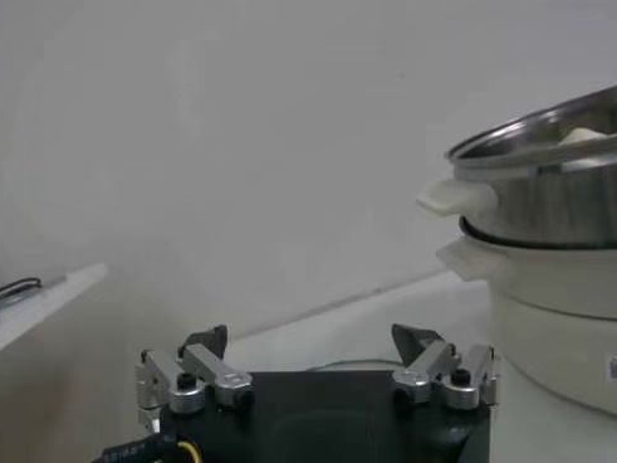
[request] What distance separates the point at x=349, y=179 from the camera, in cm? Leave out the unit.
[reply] 66.9
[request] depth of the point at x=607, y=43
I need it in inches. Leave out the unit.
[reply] 25.3
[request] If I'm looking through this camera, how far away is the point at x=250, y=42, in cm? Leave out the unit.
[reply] 61.6
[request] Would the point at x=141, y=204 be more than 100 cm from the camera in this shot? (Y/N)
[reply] N
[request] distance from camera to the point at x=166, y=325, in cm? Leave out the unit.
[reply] 70.4
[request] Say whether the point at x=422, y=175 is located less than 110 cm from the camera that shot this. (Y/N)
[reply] Y
